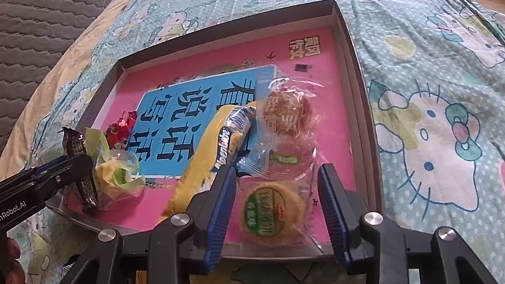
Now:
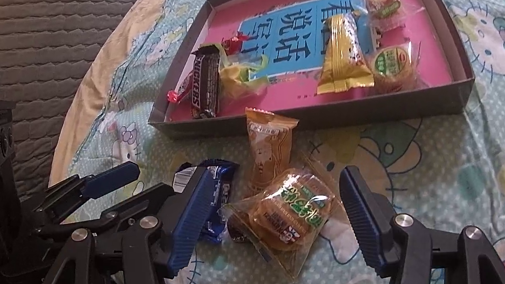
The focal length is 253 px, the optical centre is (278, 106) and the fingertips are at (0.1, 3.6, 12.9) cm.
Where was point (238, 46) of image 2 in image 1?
[126, 131]
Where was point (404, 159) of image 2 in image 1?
out of view
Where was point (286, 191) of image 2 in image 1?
out of view
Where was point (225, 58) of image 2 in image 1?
[107, 149]
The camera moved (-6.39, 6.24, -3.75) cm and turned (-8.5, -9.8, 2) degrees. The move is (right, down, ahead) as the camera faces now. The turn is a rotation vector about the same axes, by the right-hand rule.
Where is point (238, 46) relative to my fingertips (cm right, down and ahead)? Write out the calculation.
In image 1: (126, 131)
Lens distortion: too large to triangulate
Depth by eye ≈ 26.7 cm
Right of the camera ≈ -4.3 cm
Down from the camera ≈ -6.5 cm
Offset = (right, down, depth) − fingertips = (-4.3, -6.5, 26.7) − (0.1, 3.6, 12.9) = (-4.4, -10.1, 13.8) cm
Between the fingers? no
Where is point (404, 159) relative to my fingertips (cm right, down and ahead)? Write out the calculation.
In image 1: out of view, so can't triangulate
Depth by eye ≈ 15.6 cm
Right of the camera ≈ 8.7 cm
Down from the camera ≈ 3.6 cm
Offset = (right, down, depth) − fingertips = (8.7, 3.6, 15.6) − (0.1, 3.6, 12.9) = (8.6, 0.0, 2.7) cm
Between the fingers? no
